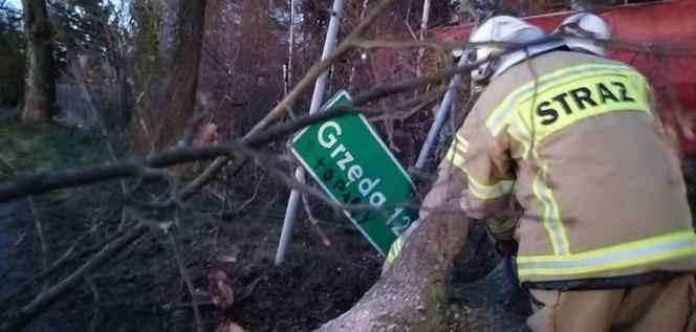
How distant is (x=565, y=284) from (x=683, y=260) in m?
0.38

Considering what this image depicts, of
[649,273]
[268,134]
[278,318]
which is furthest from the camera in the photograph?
[278,318]

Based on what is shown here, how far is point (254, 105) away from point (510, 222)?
3645 mm

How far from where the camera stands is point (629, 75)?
2.59 m

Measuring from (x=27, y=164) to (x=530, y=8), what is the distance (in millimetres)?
4188

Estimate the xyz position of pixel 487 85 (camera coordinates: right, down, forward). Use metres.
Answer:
(0.52, -0.30, 2.80)

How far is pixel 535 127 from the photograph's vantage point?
2.51 m

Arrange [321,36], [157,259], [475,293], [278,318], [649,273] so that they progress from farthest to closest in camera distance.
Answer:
[321,36], [157,259], [278,318], [475,293], [649,273]

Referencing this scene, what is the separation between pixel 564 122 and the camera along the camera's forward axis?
248cm

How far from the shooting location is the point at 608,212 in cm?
242

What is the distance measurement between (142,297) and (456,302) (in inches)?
74.0

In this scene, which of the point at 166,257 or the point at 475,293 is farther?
the point at 166,257

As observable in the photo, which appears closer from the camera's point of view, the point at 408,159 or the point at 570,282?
the point at 570,282

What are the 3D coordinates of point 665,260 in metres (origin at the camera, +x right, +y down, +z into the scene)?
(1.02, 0.30, 2.43)

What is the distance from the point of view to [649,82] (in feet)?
9.62

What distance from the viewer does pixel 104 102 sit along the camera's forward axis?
575cm

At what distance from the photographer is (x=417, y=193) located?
12.0ft

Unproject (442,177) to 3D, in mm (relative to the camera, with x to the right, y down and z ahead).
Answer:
(365, 44, 2893)

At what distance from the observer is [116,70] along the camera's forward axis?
5.51 m

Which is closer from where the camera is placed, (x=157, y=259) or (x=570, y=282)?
(x=570, y=282)

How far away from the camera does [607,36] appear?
2.74 m

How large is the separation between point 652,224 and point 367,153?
152cm

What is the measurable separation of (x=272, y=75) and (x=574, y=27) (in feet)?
14.8
